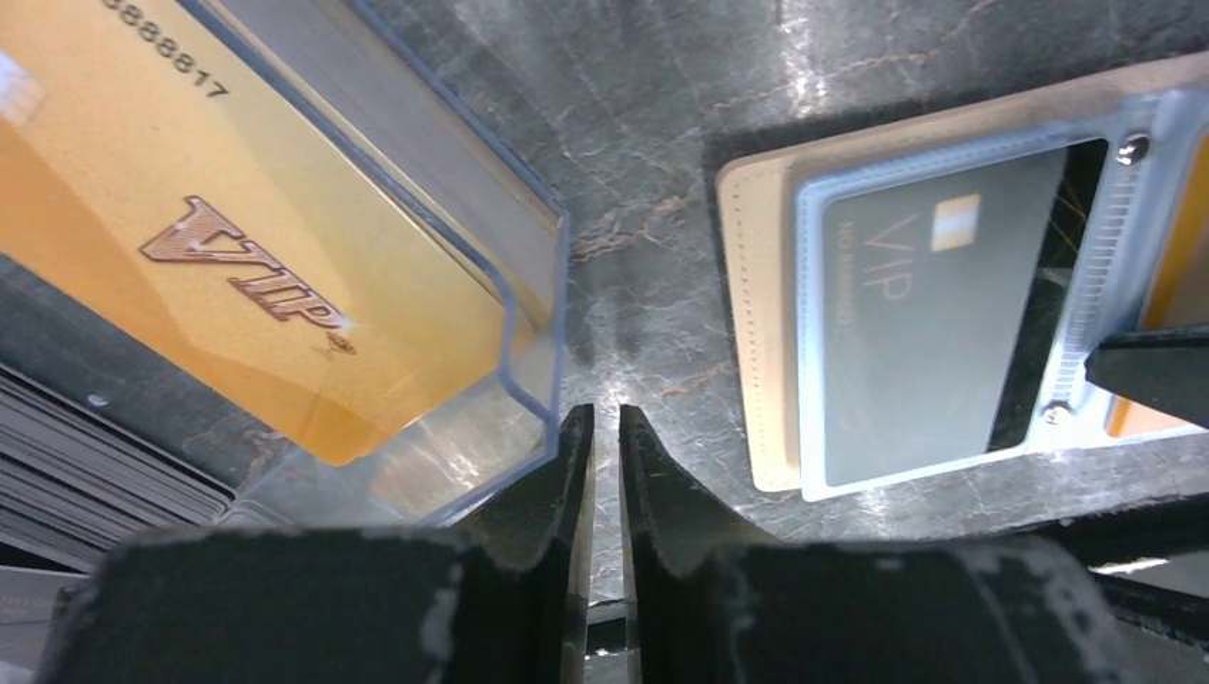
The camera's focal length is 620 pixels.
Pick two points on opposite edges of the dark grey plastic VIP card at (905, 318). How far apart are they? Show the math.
True size ≈ 4.6 cm
Opposite edges: (824, 318), (1020, 318)
Size in pixels = 1020 − 824 = 196 px
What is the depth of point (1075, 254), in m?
0.131
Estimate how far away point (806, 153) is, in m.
0.120
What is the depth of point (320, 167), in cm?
8.6
